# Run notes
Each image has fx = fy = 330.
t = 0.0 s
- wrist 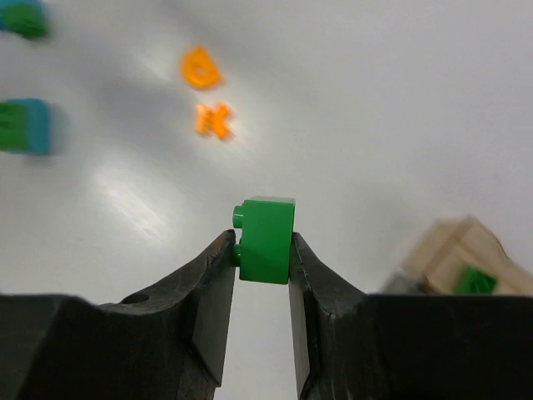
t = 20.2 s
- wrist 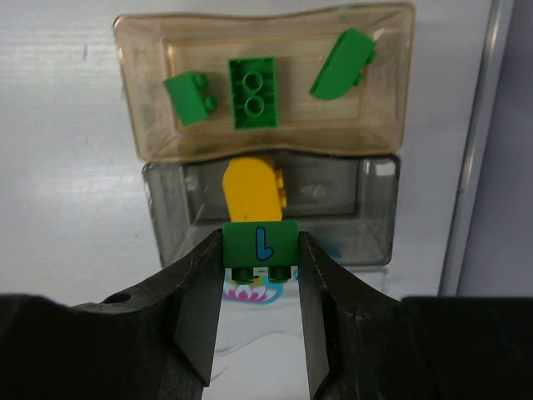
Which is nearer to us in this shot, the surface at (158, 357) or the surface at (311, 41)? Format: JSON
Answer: {"estimate": "surface at (158, 357)"}
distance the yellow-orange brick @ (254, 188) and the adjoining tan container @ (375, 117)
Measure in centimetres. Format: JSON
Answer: {"estimate_cm": 10.3}
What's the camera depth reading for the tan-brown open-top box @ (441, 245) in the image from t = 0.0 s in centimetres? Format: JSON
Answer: {"estimate_cm": 38.5}
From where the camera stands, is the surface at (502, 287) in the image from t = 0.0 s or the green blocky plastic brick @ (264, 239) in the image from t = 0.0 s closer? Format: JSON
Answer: {"estimate": "green blocky plastic brick @ (264, 239) in the image from t = 0.0 s"}
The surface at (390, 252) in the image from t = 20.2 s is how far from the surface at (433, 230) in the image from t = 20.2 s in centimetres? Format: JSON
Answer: {"estimate_cm": 8.9}
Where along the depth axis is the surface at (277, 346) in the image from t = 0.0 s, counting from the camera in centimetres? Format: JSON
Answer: {"estimate_cm": 38.3}
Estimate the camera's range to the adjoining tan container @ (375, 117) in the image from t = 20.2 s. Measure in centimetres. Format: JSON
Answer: {"estimate_cm": 24.0}
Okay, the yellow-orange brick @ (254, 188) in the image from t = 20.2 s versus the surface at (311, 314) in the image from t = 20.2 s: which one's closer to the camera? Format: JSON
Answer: {"estimate": "surface at (311, 314) in the image from t = 20.2 s"}
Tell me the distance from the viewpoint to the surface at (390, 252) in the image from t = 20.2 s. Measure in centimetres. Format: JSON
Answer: {"estimate_cm": 22.6}
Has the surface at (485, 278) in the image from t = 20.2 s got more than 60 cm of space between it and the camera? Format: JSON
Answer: {"estimate": false}
